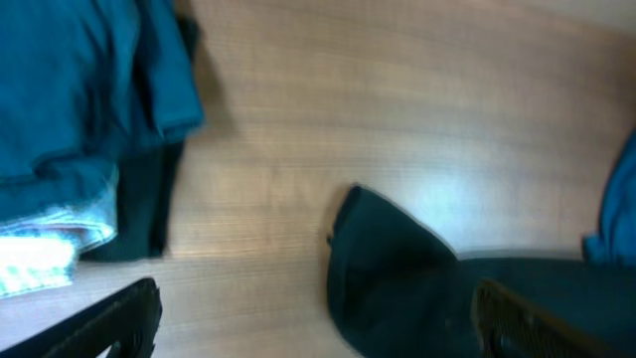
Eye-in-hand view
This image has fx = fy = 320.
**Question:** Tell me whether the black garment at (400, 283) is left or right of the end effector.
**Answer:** right

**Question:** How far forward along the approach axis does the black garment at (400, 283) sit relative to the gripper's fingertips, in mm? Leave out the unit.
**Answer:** 223

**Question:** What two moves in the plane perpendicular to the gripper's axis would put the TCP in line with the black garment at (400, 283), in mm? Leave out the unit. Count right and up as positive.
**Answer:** (100, -212)

